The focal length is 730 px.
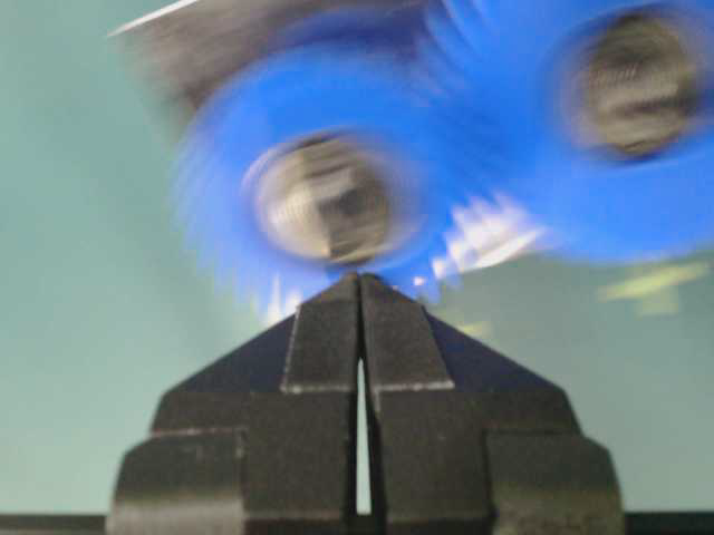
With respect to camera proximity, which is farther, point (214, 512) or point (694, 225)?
point (694, 225)

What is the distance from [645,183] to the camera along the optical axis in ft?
0.529

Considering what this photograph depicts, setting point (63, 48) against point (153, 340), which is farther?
point (153, 340)

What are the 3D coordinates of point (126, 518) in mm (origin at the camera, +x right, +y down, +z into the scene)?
(-24, 26, 77)

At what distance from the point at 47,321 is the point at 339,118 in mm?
169

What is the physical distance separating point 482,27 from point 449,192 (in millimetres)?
36

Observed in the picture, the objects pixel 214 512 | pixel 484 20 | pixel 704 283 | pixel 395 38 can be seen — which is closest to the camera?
pixel 214 512

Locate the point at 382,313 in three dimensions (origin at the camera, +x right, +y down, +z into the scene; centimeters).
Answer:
(0.5, 0.6, 12.5)

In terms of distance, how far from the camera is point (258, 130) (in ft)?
0.540

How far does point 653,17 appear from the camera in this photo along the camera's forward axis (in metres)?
0.147

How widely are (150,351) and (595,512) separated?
22.5 centimetres

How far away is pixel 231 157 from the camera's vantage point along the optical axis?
0.551 ft

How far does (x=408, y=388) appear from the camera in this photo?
0.093 metres

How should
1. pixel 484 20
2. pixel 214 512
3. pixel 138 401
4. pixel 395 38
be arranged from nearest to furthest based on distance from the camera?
pixel 214 512
pixel 484 20
pixel 395 38
pixel 138 401

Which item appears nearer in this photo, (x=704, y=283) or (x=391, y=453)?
(x=391, y=453)

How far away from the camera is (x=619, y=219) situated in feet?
0.543

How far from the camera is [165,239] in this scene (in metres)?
0.253

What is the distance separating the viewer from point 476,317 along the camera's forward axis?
256 mm

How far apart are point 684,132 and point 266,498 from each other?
12.4 centimetres

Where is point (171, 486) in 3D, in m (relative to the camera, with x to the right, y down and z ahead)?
(-0.020, 0.023, 0.078)

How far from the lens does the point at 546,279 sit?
247 millimetres

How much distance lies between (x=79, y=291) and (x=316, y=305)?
0.167 metres

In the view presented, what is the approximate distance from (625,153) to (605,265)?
91mm
